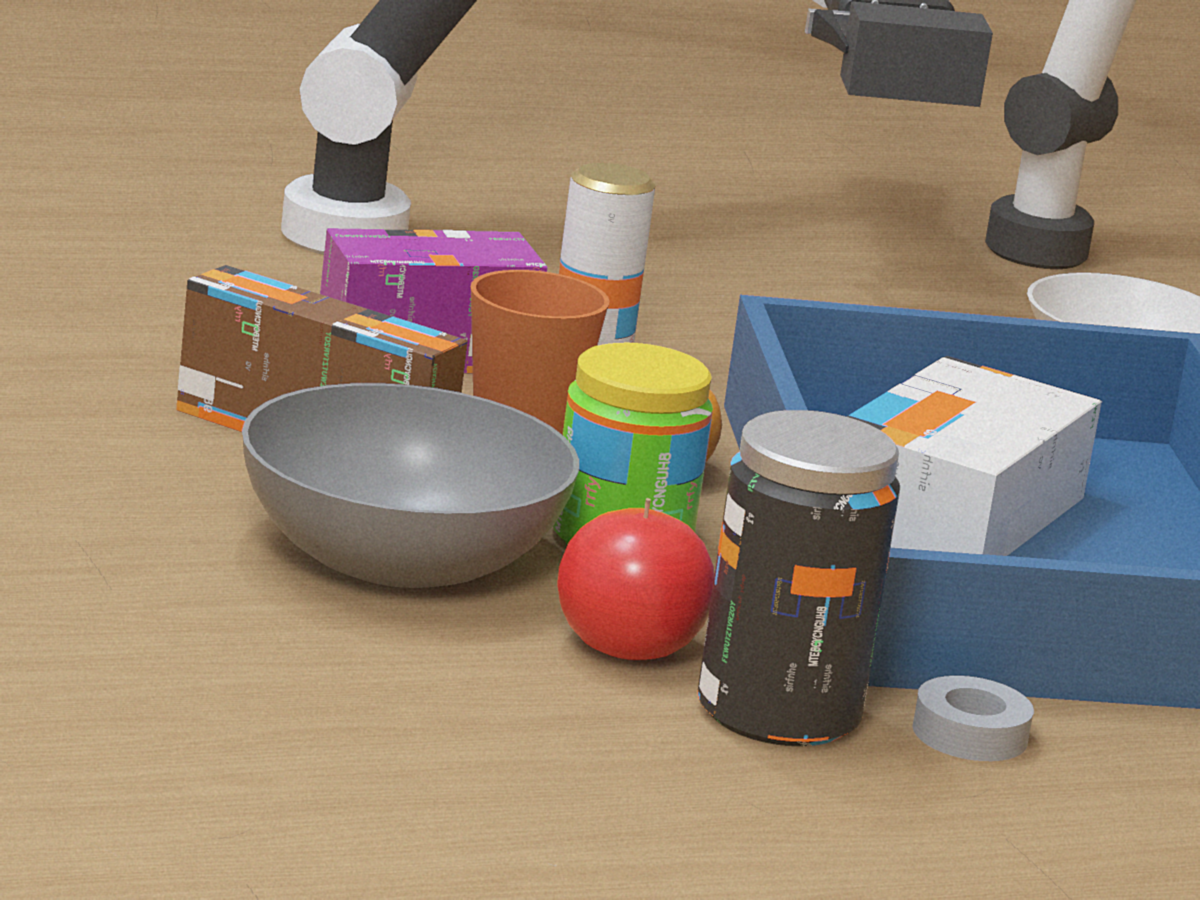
Q1. Distance of pixel (1100, 194) from the lens (m)? Answer in a sentence.
A1. Along the camera's viewing axis, pixel (1100, 194) is 2.79 meters out.

Q2. Estimate the camera's range to pixel (549, 208). In m, please. Answer in a sentence.
A2. The depth of pixel (549, 208) is 2.58 meters.

Q3. What's the camera depth reading for the box at (982, 456) (m)? Answer in a sentence.
A3. The z-distance from the camera to the box at (982, 456) is 2.03 meters.

Q4. How far into the scene is the bowl at (408, 470), counting from the camera (m)? Answer in a sentence.
A4. The distance from the camera to the bowl at (408, 470) comes out to 2.02 meters.

Q5. I'd like the distance from the camera to the jar at (636, 433). In m, please. Answer in a sentence.
A5. The distance between the lens and the jar at (636, 433) is 1.96 meters.

